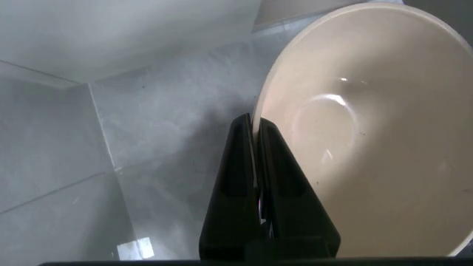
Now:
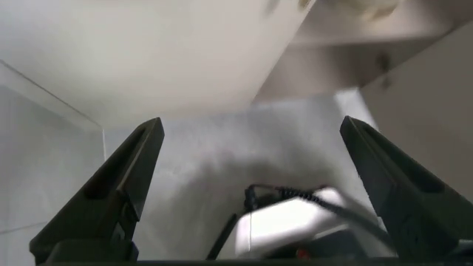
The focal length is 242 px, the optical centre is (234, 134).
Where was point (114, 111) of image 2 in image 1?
[74, 64]
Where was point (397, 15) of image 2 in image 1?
out of view
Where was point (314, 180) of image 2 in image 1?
hidden
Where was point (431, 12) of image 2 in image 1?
out of view
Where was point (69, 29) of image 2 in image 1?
out of view
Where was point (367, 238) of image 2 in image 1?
hidden
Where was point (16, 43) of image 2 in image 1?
out of view
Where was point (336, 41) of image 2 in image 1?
out of view
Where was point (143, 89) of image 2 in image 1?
[89, 30]
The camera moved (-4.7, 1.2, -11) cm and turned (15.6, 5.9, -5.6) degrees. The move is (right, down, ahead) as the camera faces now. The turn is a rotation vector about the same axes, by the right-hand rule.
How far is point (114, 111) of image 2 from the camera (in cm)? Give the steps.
Match in image 1: (74, 64)
Lens distortion: small
Corrected for the turn = (74, 64) rotated by (-15.6, -5.9, 5.6) degrees = (50, 112)
Parallax in x = 50 - 114 = -64 px
Pixels from centre = 50 - 234 = -184 px
Depth = (focal length * move right - pixels from centre * move ahead) / parallax = (242 * (-4.7) - (-184) * (-11)) / (-64) = (-1137.4 - 2024) / (-64) = -3161.4 / (-64) = 49.4 cm
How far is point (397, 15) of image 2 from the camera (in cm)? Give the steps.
Match in image 1: out of view, so can't triangulate
Depth ~ 46.3 cm
